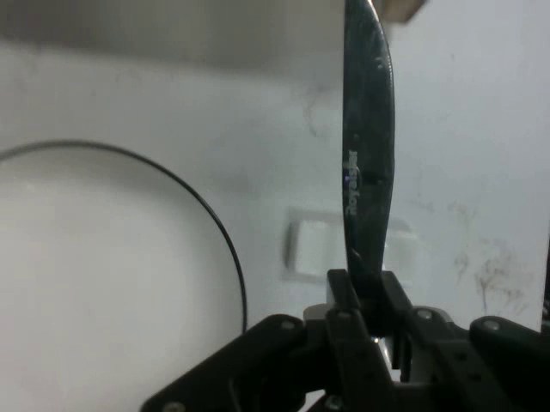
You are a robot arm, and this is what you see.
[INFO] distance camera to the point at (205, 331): 295 mm
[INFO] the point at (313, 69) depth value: 307 mm
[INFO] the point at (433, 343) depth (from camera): 117 mm
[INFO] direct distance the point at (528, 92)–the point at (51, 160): 279 mm
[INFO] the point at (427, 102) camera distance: 311 mm
